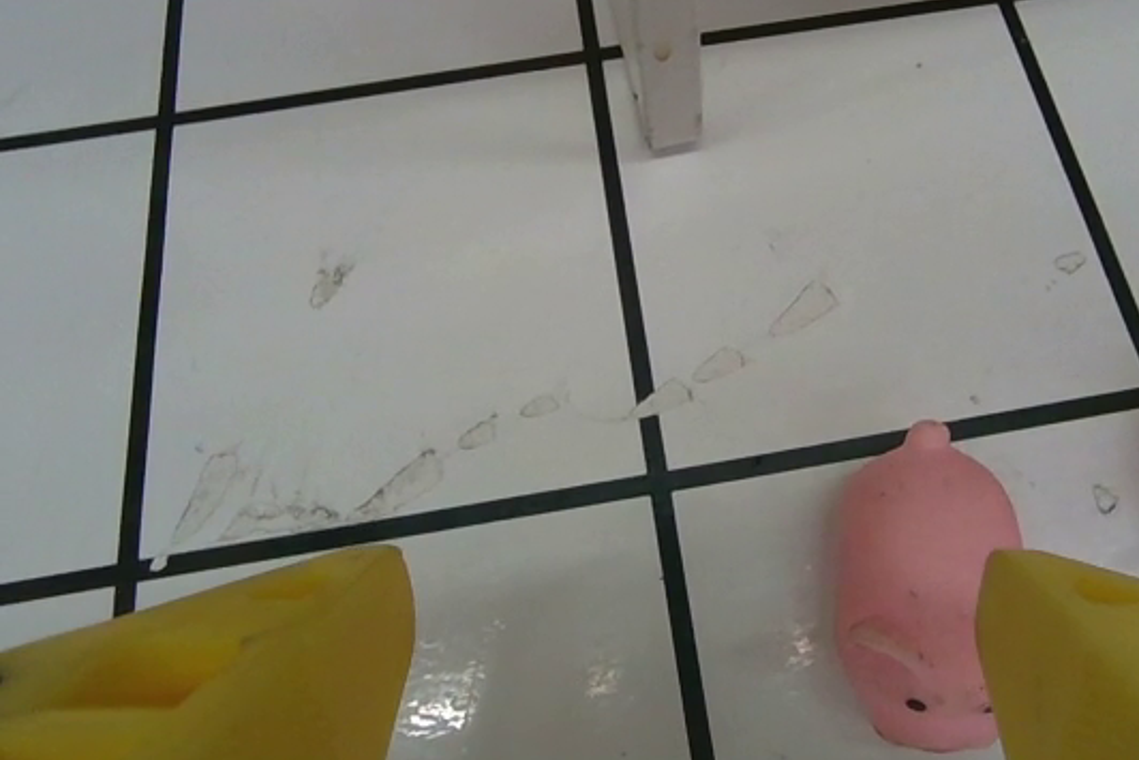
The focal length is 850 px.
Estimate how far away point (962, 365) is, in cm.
16.8
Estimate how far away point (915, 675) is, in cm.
12.4
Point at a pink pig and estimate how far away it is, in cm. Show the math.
Location: (925, 512)
Opposite edges: (921, 747), (934, 422)
Span in the image = √((934 - 921)² + (747 - 422)²) = 325 px
Real span ≈ 5.0 cm
Depth = focal length · real span / span in the image = 850 · 5.0 / 325 = 13.1 cm
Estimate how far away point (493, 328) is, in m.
0.173
